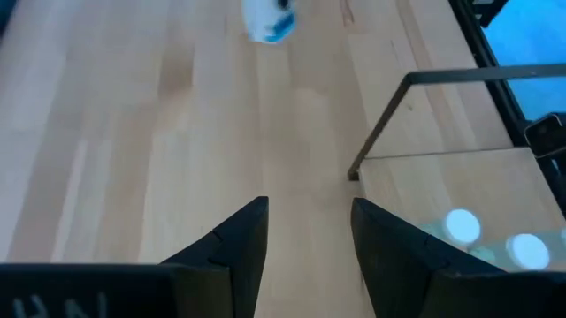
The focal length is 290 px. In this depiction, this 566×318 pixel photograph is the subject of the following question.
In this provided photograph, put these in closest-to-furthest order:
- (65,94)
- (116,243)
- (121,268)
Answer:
1. (121,268)
2. (116,243)
3. (65,94)

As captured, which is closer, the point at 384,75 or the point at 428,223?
the point at 428,223

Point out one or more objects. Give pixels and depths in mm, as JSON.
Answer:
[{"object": "board", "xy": [178, 132], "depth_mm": 373}]

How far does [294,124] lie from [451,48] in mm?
283

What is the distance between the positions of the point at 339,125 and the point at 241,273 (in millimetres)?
333

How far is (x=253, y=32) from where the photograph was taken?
0.30 metres

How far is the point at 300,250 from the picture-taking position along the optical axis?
0.32 meters

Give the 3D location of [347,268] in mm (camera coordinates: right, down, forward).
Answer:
(67, 116, 310)

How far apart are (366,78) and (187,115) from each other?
10.13 inches

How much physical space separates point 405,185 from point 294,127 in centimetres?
15.6

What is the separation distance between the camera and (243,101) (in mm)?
394

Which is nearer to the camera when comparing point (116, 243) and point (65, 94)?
point (116, 243)

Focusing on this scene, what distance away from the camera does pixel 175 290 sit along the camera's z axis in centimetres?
3.6

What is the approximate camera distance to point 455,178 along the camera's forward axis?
306 mm

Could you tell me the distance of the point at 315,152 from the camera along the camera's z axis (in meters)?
0.36

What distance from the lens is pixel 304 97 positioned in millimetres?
399

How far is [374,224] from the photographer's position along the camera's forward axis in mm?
83

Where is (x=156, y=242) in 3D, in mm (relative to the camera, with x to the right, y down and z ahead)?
(-144, 90, 317)
